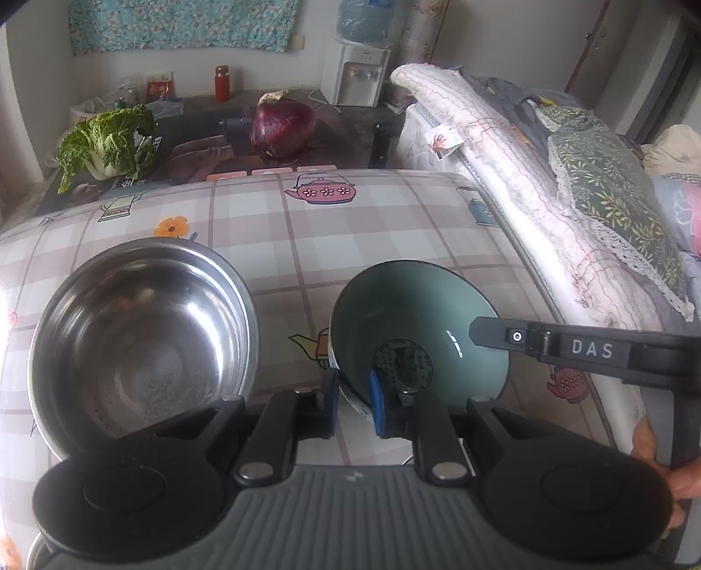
Along the camera's viewing axis, the spot at pixel (301, 256) is 11.0 in out.
The depth of the spot at pixel (351, 112) is 59.6 in.
From the camera's viewpoint, the closer of the spot at pixel (198, 446) and the spot at pixel (358, 364) is the spot at pixel (198, 446).
The distance between the camera and the spot at pixel (201, 74) comes out to 52.8 in.
